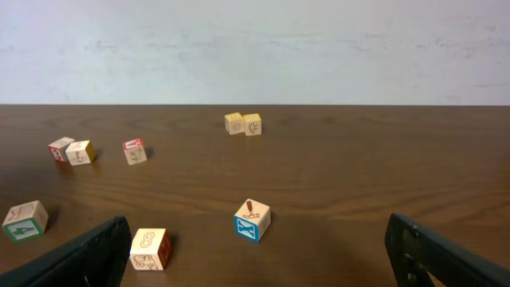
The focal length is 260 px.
Q1. Should the hand be moved left or right to match up with the green-edged block at (21, 230)?
A1. Left

Q2. How far off is the green-edged block at (21, 230) from whoever took this picture? Round it.
A2. 11 in

